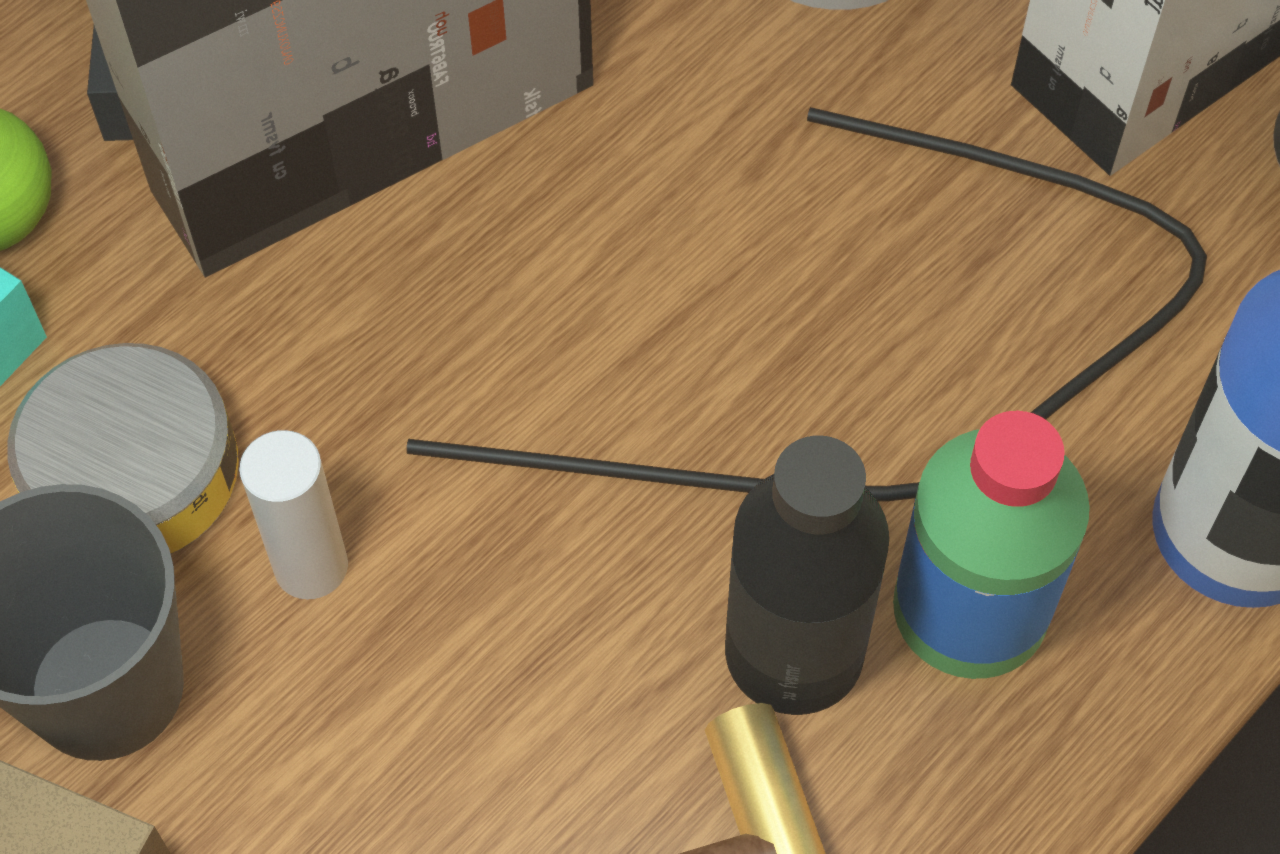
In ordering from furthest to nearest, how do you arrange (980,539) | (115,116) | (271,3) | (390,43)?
(115,116) → (390,43) → (271,3) → (980,539)

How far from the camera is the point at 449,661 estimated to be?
2.777 feet

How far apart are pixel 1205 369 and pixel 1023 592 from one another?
184mm

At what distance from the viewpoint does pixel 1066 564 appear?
774mm

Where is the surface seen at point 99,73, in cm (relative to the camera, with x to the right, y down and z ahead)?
(-22.9, -15.0, 94.0)

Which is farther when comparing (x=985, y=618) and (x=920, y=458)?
(x=920, y=458)

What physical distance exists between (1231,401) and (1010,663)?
0.451ft

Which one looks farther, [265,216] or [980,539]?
[265,216]

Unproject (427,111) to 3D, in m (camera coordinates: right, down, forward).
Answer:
(-0.089, -0.132, 0.926)

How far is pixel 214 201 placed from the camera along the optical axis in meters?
0.89

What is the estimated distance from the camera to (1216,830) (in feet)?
5.20

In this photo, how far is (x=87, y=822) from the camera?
77.1 cm

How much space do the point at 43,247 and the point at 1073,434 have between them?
437mm

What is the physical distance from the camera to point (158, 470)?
33.35 inches

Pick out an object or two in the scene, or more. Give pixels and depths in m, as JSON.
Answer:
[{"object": "cylinder", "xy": [294, 513], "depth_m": 0.796}, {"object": "bottle", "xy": [990, 547], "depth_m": 0.760}]

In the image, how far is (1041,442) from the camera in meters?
0.75

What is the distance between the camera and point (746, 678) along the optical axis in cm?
82.6

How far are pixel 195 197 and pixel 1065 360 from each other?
359 mm
